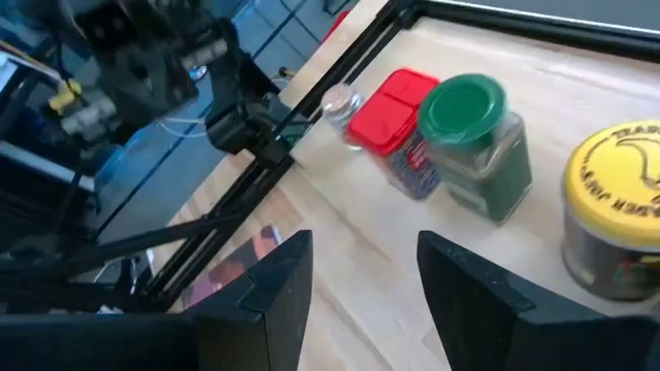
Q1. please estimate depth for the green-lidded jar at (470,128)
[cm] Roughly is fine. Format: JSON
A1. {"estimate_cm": 17}

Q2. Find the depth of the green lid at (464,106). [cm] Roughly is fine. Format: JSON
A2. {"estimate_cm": 18}

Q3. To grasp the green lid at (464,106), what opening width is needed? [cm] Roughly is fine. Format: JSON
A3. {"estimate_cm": 5}

